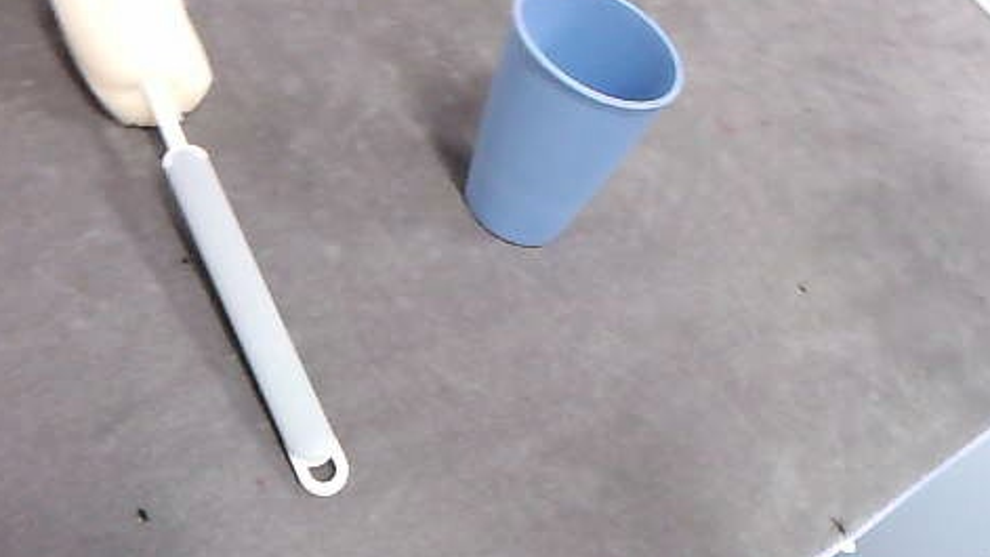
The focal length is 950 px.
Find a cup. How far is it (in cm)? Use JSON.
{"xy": [602, 47], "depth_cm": 47.3}
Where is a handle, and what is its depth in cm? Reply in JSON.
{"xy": [270, 352], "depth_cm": 38.0}
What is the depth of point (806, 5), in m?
0.791
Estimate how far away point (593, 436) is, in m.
0.444
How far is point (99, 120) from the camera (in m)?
0.434
